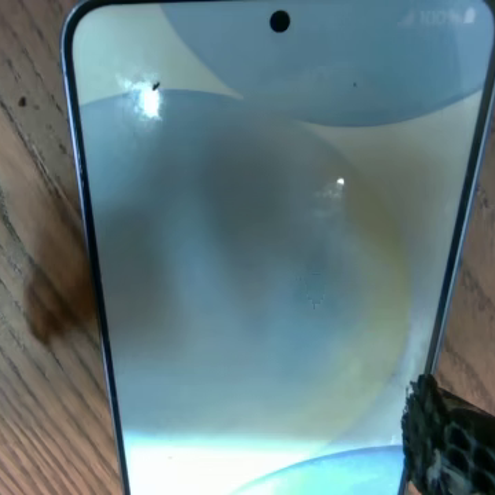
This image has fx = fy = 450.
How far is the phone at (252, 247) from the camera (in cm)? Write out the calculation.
True size ≈ 7.6 cm
Edges: (90, 247), (461, 247)
Size in the image = 461 − 90 = 371 px
Distance from the camera = focal length × true size ÷ size in the image = 450 × 7.6 ÷ 371 = 9.2 cm
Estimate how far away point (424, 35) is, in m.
0.074
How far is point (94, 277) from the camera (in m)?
0.095
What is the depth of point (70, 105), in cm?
8.0
